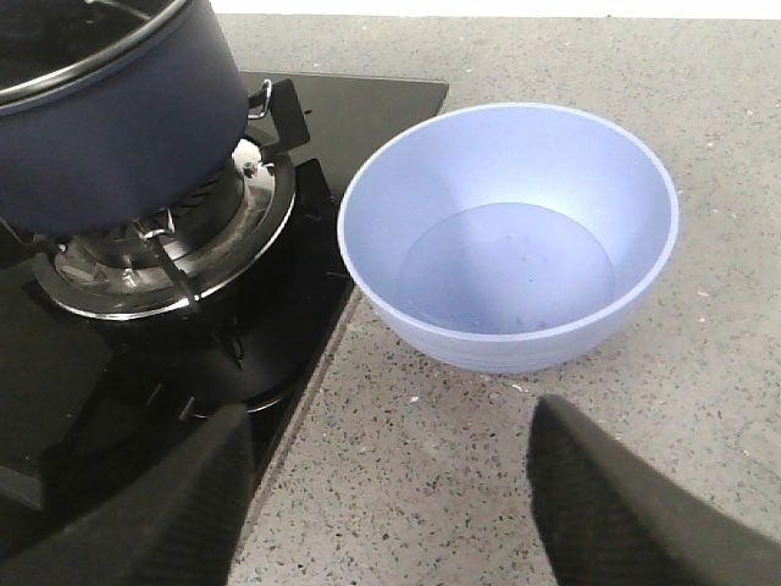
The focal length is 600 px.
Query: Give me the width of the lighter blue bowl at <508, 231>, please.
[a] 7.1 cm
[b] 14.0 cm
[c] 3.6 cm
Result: b
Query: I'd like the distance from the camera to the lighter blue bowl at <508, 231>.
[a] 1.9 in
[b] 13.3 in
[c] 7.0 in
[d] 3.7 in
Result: b
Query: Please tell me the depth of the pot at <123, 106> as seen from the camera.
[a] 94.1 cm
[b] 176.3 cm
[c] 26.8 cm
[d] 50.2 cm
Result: c
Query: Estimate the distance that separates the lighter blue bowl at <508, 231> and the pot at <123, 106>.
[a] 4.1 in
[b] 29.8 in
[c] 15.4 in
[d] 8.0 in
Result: d
